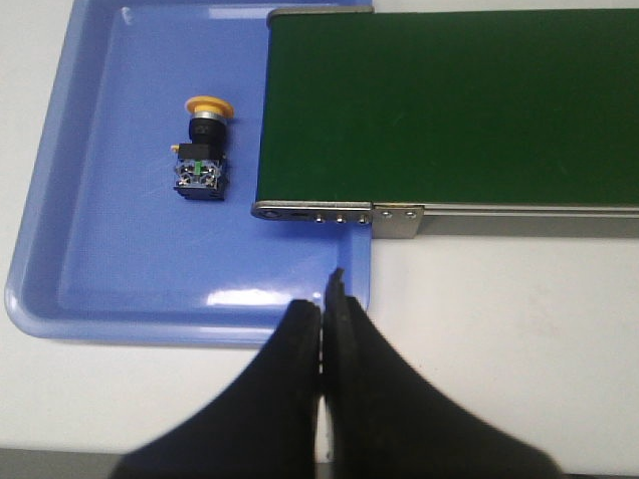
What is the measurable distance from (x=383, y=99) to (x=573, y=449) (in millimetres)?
263

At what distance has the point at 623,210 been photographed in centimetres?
30.6

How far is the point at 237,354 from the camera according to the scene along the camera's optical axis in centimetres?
36.0

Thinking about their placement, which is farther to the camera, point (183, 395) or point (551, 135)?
point (183, 395)

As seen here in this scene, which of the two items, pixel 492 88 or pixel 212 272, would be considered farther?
pixel 212 272

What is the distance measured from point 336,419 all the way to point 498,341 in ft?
0.942

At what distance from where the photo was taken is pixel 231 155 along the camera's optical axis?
1.329 feet

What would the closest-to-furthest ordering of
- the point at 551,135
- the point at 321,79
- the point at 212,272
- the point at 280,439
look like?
the point at 280,439, the point at 551,135, the point at 321,79, the point at 212,272

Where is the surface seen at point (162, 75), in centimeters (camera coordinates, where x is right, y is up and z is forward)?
(-13.9, 14.5, 43.2)

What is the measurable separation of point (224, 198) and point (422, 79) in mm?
176

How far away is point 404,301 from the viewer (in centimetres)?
36.3

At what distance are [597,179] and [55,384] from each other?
39.6 cm

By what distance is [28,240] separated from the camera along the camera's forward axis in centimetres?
37.0

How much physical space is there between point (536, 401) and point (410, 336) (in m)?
0.091

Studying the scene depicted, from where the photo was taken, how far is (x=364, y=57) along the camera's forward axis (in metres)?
0.351

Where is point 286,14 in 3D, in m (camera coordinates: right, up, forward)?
(-0.025, 0.170, 0.366)

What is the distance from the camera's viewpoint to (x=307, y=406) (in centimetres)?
8.6

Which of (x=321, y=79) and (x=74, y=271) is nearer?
(x=321, y=79)

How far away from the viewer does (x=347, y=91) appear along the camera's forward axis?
34.4cm

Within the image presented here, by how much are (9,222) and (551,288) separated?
42.2 cm

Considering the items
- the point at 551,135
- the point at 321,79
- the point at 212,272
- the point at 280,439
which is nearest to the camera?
the point at 280,439

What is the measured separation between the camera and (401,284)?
366 millimetres

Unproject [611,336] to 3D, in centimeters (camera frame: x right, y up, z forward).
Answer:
(20.2, -6.7, 34.6)
